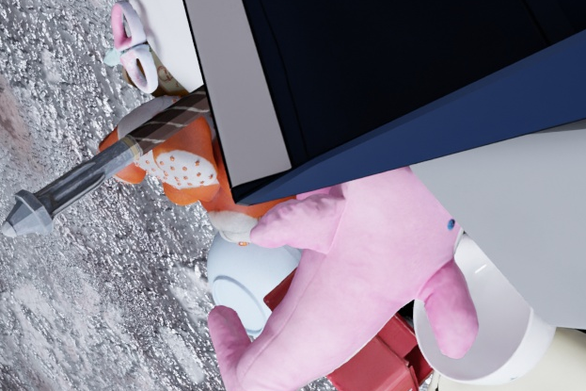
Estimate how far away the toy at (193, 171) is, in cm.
72.9
